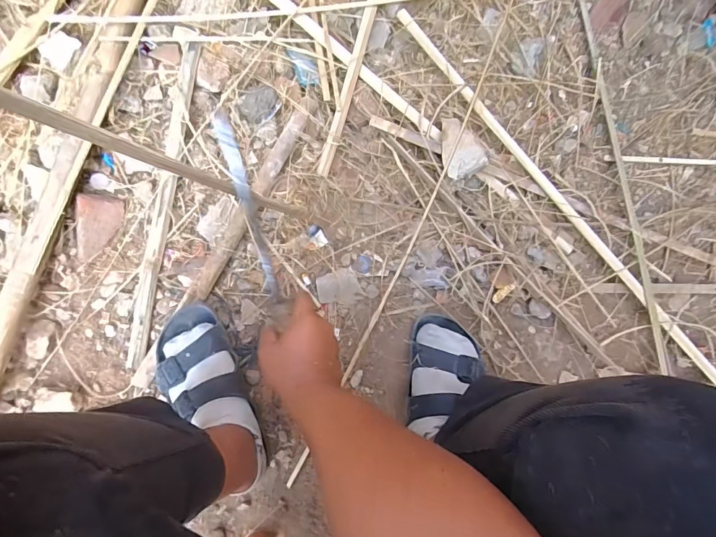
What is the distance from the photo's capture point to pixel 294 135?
0.62m

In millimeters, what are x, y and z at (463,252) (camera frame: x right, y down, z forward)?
(166, -24, 641)

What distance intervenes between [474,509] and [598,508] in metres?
0.06

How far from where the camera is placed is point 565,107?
0.66 meters

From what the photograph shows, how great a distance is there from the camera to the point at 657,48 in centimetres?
65.2

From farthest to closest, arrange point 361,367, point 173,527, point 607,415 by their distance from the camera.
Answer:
point 361,367 > point 173,527 > point 607,415

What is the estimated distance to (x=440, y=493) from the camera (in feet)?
0.79

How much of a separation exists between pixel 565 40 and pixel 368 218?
0.43 m

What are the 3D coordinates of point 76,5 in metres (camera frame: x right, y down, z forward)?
(-0.434, -0.405, 0.630)

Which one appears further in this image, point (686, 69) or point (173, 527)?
point (686, 69)

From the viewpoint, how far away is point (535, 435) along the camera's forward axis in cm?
25.4

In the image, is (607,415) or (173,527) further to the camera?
(173,527)

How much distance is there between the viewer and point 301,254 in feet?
2.09

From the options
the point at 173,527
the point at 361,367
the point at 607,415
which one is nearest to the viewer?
the point at 607,415

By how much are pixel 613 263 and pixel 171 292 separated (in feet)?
2.22

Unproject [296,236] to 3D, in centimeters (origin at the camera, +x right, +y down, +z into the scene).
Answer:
(-9.7, -5.0, 64.0)

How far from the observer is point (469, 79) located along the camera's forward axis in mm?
664

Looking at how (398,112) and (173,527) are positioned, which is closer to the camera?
(173,527)

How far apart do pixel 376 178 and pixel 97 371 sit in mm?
518

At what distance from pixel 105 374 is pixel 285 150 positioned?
1.427 ft

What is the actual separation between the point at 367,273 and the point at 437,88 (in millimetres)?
321

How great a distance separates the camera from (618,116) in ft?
2.15

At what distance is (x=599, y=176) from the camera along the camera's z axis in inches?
25.72
